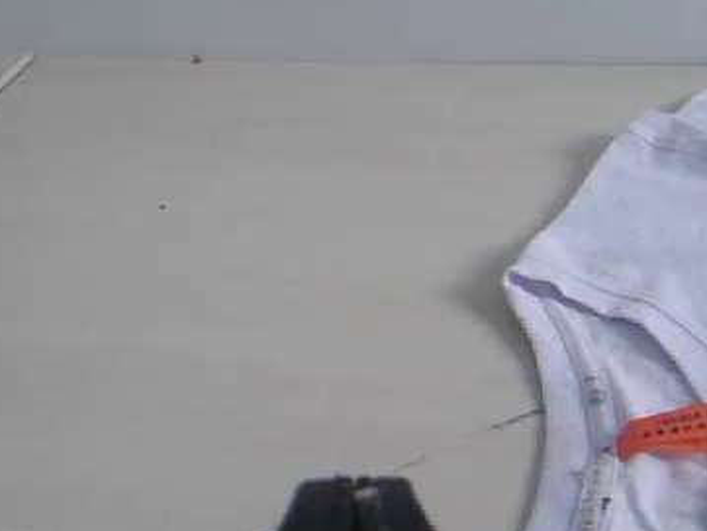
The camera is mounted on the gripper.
Is pixel [94, 285] more in the foreground than pixel [435, 373]? (yes/no) -> no
Is pixel [545, 234] more in the foreground than pixel [651, 441]? (yes/no) -> no
Is pixel [469, 267] more in the foreground than pixel [190, 128]? (yes/no) -> yes
In this picture, how far from the camera is pixel [2, 46]? Use cm. -> The estimated depth of pixel [2, 46] from the camera is 72.1 cm.
Pixel [469, 267] is how far from pixel [94, 285]? Use cm. -> Pixel [94, 285] and pixel [469, 267] are 18.3 cm apart.
